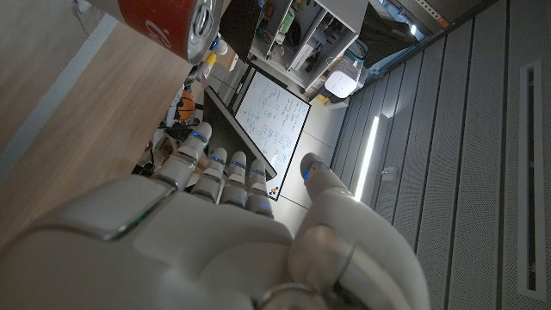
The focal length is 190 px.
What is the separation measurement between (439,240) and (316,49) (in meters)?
2.068

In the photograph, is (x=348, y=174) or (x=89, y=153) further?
(x=348, y=174)

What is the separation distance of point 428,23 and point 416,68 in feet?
1.264

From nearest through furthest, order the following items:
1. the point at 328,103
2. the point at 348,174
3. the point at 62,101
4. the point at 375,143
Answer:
the point at 62,101, the point at 375,143, the point at 348,174, the point at 328,103

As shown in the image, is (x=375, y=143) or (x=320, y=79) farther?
(x=320, y=79)

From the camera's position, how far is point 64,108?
193 millimetres

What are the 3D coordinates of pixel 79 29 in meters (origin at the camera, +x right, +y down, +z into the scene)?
(-0.175, -0.109, 0.174)

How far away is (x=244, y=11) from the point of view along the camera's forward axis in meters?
0.724

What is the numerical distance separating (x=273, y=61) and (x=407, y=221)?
2.142 m

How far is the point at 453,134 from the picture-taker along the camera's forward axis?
1.408m

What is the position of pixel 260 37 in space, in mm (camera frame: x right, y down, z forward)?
(-140, -1389, 2348)

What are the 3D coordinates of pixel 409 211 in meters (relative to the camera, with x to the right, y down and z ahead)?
(1.054, 0.366, 1.462)

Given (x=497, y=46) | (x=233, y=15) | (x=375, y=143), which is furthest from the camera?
(x=375, y=143)

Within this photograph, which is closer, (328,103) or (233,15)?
(233,15)

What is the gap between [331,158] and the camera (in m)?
2.760

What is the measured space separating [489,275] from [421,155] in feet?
2.769

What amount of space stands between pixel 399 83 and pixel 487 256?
1795 millimetres

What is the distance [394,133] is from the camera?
192.8 centimetres

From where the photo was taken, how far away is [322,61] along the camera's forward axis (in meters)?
2.293

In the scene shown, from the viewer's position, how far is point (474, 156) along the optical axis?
122.8 centimetres

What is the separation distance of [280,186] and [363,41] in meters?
1.864

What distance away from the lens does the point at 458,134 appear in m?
1.377

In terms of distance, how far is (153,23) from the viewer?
141mm
